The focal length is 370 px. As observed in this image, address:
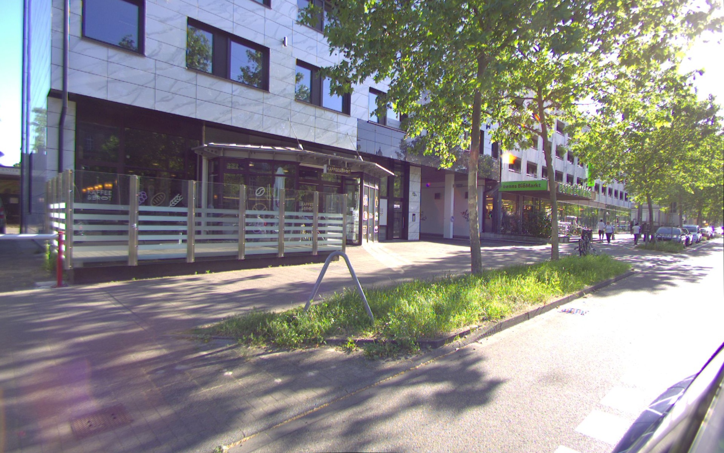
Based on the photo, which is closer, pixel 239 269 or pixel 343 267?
pixel 239 269

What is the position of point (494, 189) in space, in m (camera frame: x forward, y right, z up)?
(27.63, 10.16, 2.33)

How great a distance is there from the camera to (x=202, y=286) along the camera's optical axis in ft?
23.6

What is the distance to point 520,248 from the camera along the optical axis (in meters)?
18.3

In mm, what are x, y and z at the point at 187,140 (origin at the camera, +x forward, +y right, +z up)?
(13992, -6330, 2929)

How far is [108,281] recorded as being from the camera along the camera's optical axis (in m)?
7.51

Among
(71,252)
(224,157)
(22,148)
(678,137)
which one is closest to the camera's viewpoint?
(71,252)

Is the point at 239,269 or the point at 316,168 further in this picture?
the point at 316,168

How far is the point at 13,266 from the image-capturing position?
8234mm

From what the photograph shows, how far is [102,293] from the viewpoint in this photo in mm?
6421

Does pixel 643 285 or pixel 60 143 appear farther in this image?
pixel 60 143

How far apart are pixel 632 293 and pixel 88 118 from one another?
590 inches

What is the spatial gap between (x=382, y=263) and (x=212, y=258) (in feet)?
15.8

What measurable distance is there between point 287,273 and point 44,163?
7401 millimetres

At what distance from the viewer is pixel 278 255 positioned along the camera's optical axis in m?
10.3

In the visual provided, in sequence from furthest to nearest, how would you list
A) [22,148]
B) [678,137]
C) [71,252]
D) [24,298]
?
[678,137]
[22,148]
[71,252]
[24,298]

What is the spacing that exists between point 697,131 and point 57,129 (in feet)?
95.3

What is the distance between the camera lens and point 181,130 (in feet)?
42.7

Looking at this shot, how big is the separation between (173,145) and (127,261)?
7331 millimetres

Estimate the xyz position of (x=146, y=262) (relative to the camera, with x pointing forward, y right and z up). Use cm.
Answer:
(802, -452, -82)

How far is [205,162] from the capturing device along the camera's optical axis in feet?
44.4

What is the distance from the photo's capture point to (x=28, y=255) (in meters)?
9.71

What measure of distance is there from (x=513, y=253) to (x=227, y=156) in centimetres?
1189
